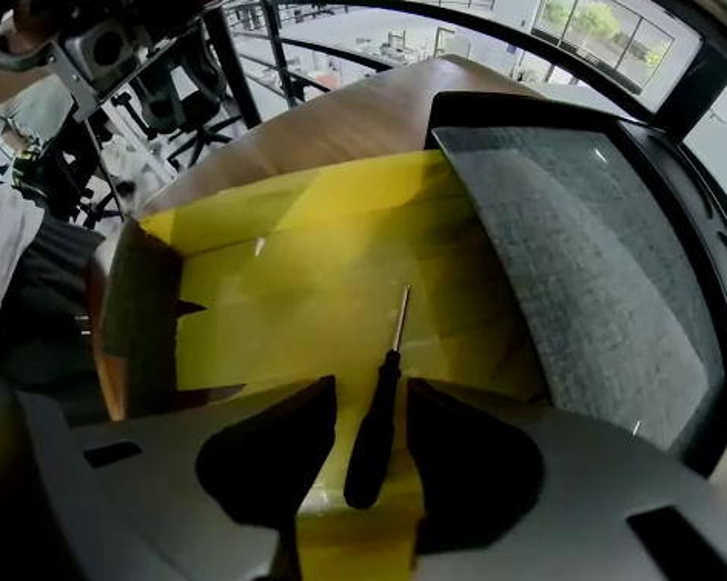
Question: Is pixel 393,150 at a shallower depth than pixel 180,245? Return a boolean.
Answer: false

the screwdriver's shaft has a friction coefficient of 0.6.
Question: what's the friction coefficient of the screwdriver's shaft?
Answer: the screwdriver's shaft has a friction coefficient of 0.6.

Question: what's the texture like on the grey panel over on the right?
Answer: it has a woven, fabric-like texture.

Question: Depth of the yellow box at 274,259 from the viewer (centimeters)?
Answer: 14.5

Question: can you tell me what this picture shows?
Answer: a gripper with black fingers is at a screwdriver with a black handle, over a yellow-lined open container on a wooden surface, with office chairs and railings in the background.

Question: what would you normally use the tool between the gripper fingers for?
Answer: it's a screwdriver, so it's normally used for tightening or loosening screws.

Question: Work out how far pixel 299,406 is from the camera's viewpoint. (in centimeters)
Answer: 7.9

